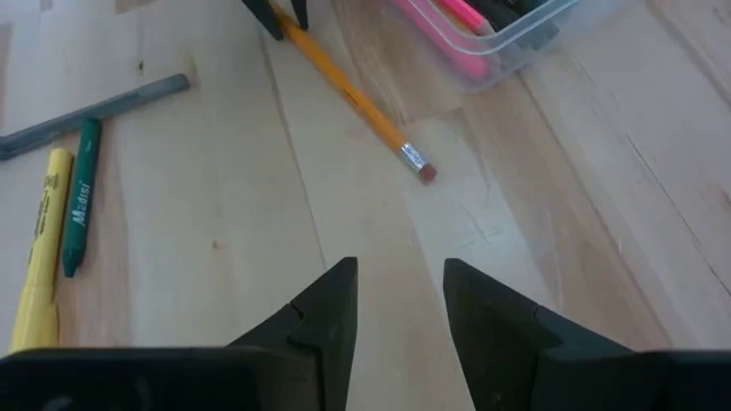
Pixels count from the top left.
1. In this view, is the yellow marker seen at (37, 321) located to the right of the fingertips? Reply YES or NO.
NO
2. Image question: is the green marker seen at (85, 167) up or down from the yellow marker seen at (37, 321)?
up
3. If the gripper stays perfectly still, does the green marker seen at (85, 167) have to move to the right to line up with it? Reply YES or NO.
YES
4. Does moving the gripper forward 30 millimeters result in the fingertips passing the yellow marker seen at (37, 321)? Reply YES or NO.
NO
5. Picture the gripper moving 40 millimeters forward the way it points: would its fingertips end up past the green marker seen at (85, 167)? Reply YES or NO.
NO
